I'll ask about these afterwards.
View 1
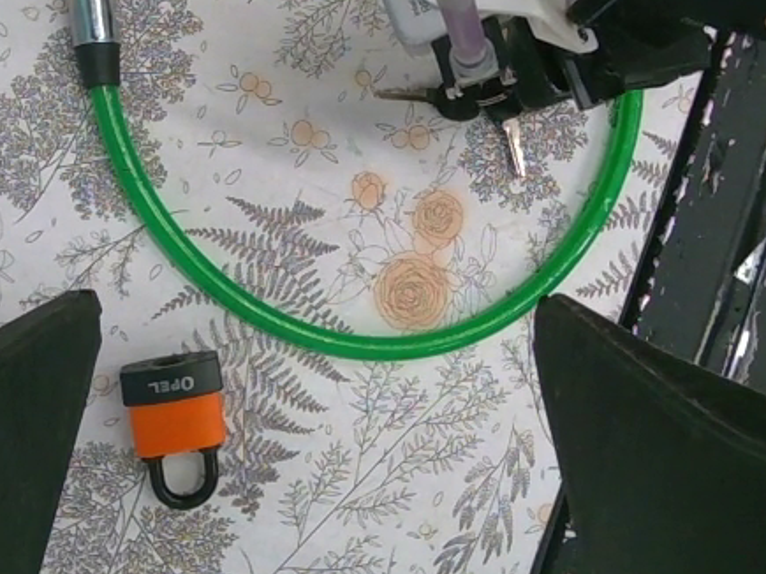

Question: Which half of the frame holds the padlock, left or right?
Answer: Left.

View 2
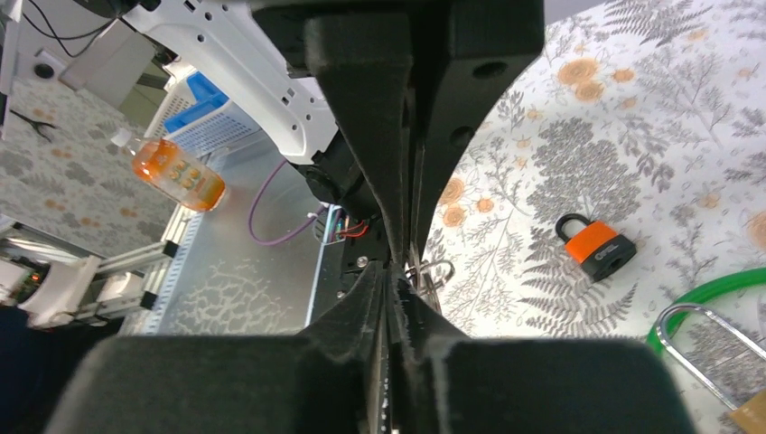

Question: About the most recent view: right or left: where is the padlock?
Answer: Right.

